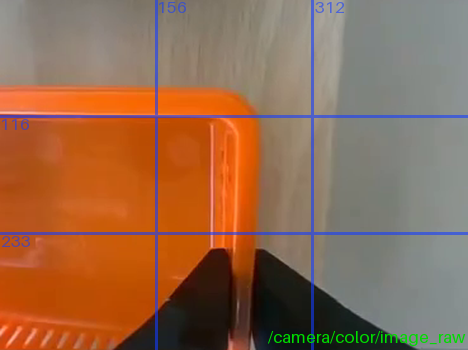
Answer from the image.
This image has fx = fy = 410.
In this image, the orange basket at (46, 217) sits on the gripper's left.
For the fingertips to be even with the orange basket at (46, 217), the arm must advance 79 mm.
